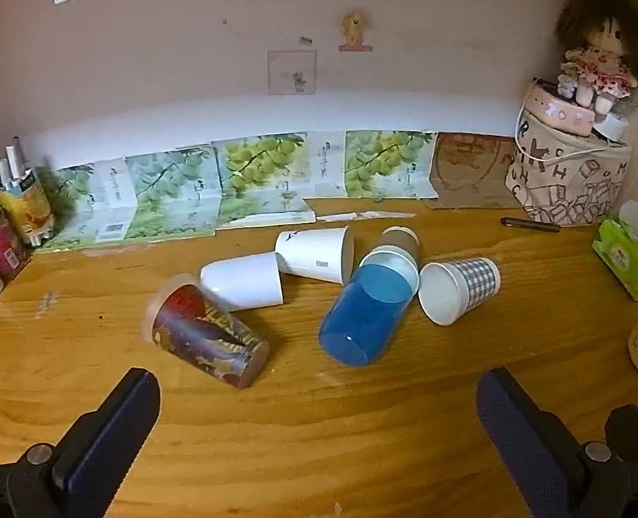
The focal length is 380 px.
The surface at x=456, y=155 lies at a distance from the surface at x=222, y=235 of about 42.1 centimetres.
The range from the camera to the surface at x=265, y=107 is 54.0 centimetres.
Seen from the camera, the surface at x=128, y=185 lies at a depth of 59.0 centimetres.
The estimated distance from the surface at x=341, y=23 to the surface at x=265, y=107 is 17.2 centimetres.
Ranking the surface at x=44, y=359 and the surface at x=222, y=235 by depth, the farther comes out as the surface at x=222, y=235.
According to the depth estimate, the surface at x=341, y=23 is 46.4 centimetres from the camera.
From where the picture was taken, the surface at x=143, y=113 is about 51.3 centimetres away.
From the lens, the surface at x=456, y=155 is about 62.8 centimetres away.
